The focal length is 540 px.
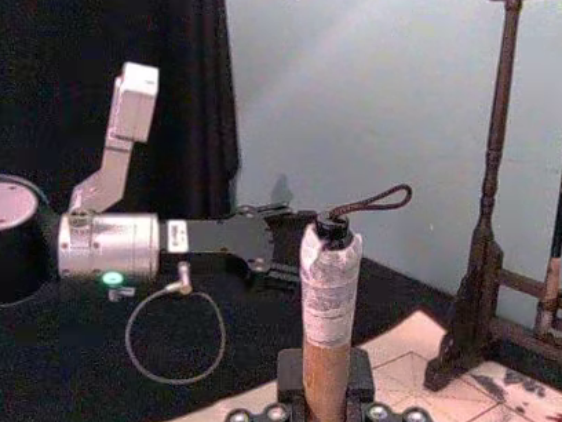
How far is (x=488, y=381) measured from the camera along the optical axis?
19.38 inches

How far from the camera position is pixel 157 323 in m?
0.60

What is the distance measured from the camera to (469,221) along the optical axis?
0.64 meters

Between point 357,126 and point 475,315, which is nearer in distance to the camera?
point 475,315

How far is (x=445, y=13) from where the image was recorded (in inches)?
24.22

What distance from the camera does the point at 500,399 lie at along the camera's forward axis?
466 millimetres

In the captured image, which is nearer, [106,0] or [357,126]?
[357,126]

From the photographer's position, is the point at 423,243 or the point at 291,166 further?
the point at 291,166

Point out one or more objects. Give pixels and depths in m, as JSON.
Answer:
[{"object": "brush", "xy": [327, 324], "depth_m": 0.127}]

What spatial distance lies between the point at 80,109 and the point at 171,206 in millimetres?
251

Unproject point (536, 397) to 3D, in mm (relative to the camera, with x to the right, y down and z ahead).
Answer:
(222, 162, 466)

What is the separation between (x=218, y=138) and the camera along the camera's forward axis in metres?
1.05

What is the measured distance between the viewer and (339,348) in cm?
13.4

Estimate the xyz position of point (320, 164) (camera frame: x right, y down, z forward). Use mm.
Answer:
(63, -74, 859)

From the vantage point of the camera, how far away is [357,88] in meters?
0.76

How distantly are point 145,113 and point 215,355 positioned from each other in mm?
274

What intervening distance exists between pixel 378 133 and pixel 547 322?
38.1cm

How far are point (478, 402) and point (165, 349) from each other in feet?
0.98
